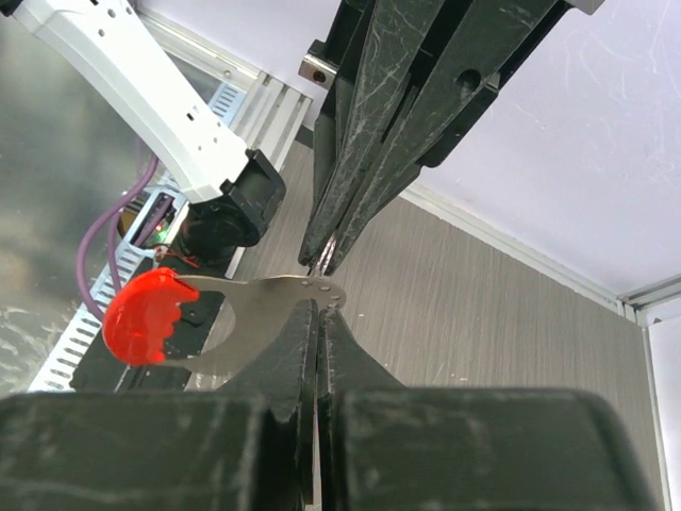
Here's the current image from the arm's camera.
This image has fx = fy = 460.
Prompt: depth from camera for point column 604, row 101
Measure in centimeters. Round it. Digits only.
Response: 61

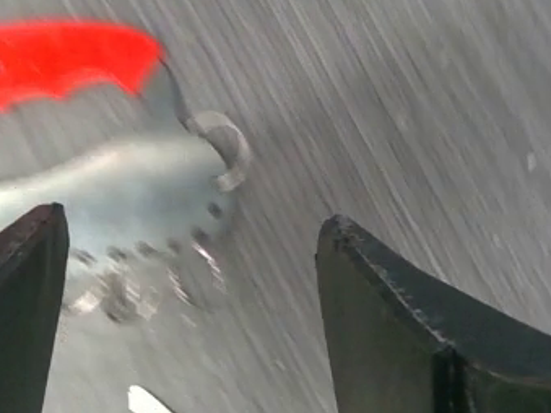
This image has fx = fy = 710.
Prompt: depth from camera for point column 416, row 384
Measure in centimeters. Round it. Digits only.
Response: 9

